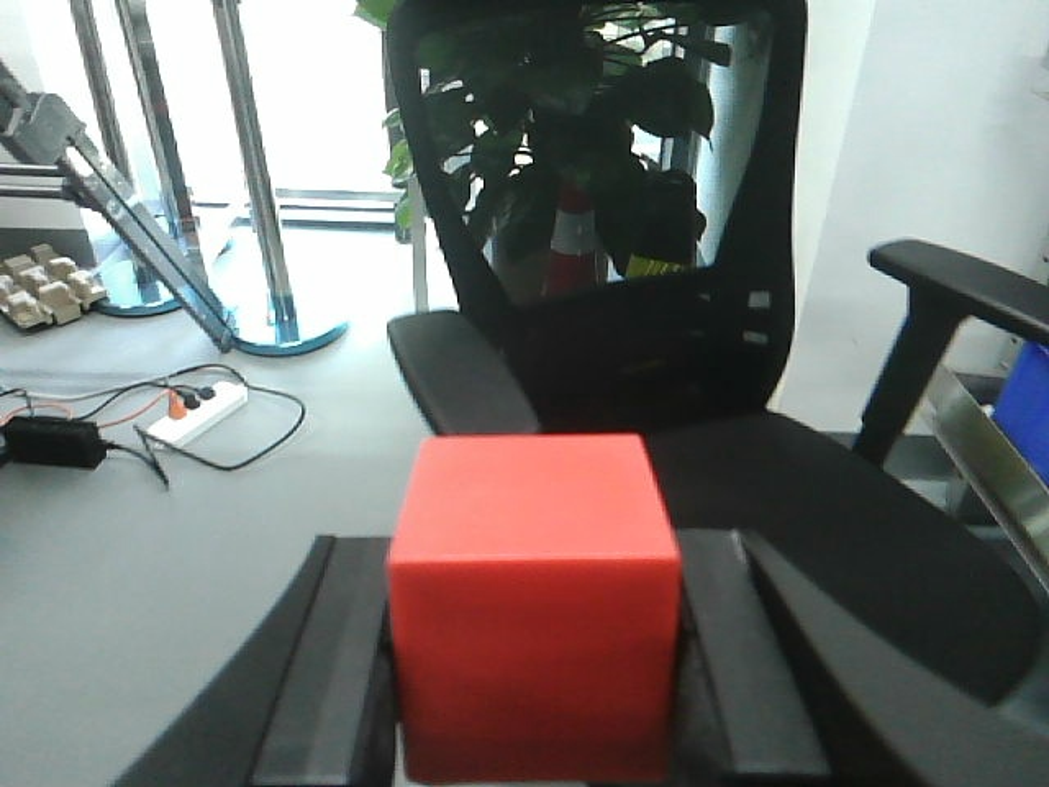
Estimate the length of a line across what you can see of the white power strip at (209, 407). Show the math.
Actual size ~ 22.8 cm
Edges: (159, 441), (243, 385)
Size in pixels = sqrt((243 - 159)**2 + (441 - 385)**2) = 101 px
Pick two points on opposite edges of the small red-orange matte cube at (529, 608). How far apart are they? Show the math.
Actual size ~ 3.4 cm
Edges: (391, 611), (681, 606)
Size in pixels = sqrt((681 - 391)**2 + (611 - 606)**2) = 290 px
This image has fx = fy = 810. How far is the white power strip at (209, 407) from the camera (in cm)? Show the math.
Depth = focal length * actual size / size in pixels = 810 * 22.8 / 101 = 182.9 cm
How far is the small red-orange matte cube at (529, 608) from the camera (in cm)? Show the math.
Depth = focal length * actual size / size in pixels = 810 * 3.4 / 290 = 9.5 cm
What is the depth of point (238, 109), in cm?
180.0
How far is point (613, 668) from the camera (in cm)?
9.9
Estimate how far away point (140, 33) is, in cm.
164.3
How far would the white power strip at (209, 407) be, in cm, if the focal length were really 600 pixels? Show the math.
Depth = focal length * actual size / size in pixels = 600 * 22.8 / 101 = 135.4 cm
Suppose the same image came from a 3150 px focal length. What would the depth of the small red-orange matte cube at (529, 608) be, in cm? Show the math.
Depth = focal length * actual size / size in pixels = 3150 * 3.4 / 290 = 36.9 cm
